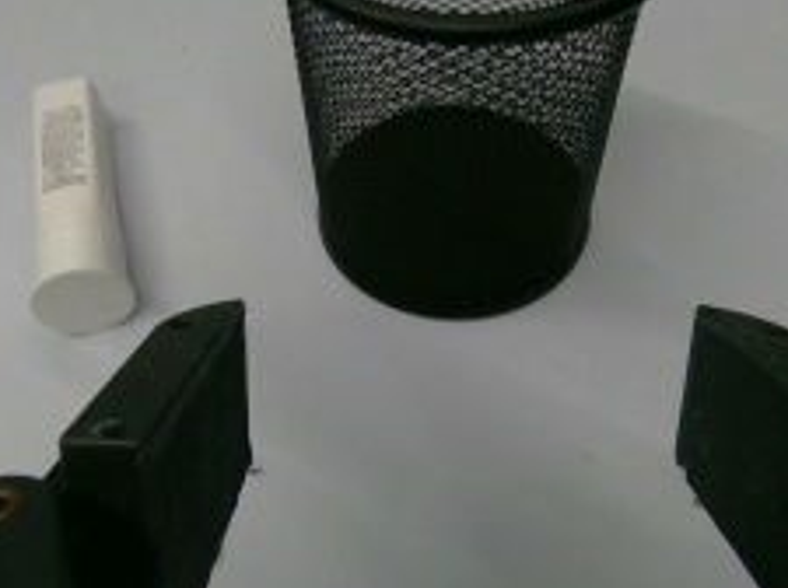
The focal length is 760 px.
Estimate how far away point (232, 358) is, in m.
0.093
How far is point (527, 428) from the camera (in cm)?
19.8
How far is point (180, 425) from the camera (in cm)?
7.5
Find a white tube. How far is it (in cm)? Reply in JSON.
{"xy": [85, 288], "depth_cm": 20.4}
